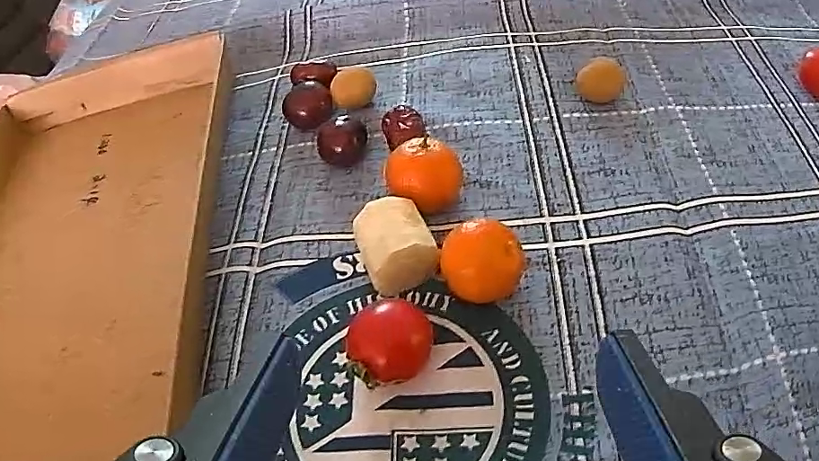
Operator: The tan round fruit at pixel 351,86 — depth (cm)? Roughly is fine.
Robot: 31
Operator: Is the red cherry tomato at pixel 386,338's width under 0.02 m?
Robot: No.
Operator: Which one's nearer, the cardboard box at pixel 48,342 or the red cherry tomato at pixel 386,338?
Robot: red cherry tomato
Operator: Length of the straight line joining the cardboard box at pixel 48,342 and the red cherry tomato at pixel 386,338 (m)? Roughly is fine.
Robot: 0.19
